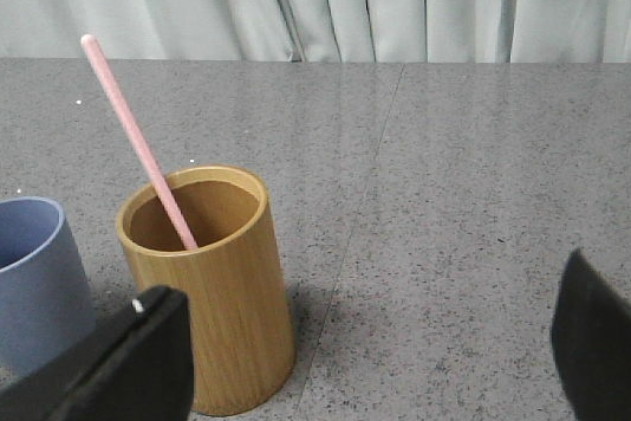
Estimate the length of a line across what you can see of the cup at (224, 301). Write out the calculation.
Actual span ≈ 14.9 cm
Edges: (177, 172), (262, 402)
Apparent span = √((262 − 177)² + (402 − 172)²) = 245 px
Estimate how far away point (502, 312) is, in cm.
41.0
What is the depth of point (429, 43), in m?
0.77
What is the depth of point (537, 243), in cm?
46.7
